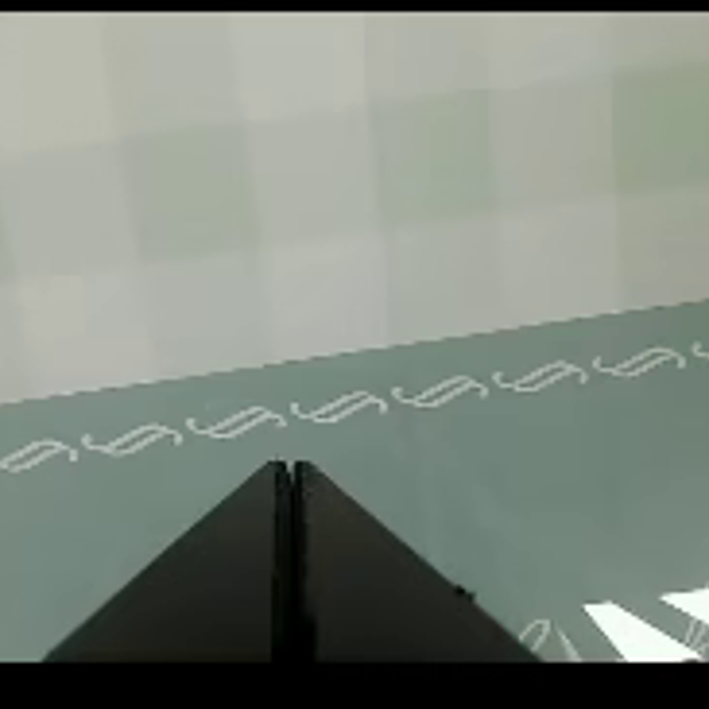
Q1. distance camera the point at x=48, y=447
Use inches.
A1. 11.9 inches.

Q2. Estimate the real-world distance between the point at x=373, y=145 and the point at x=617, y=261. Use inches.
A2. 3.5 inches.

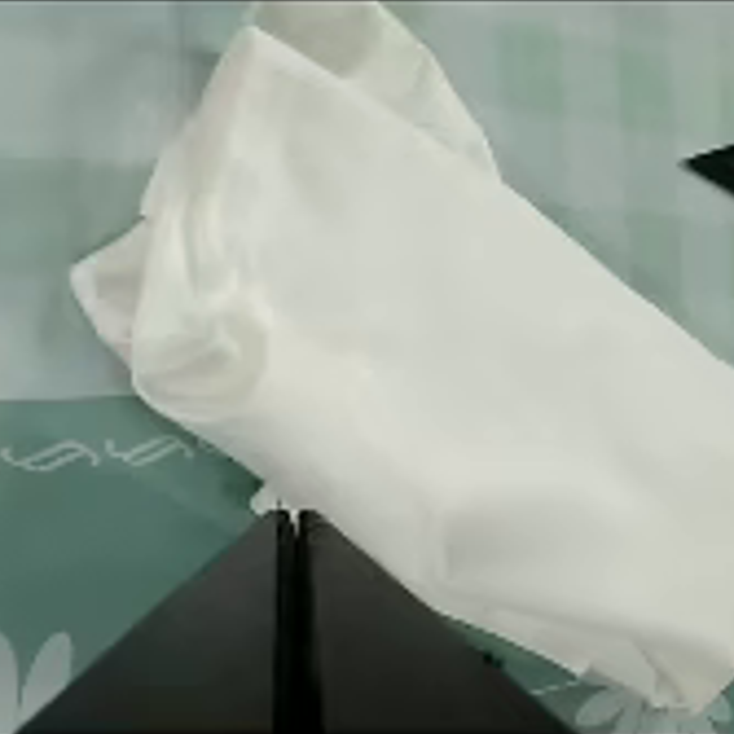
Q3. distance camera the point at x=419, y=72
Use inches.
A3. 16.9 inches.

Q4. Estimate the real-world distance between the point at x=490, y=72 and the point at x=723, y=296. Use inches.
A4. 6.9 inches.

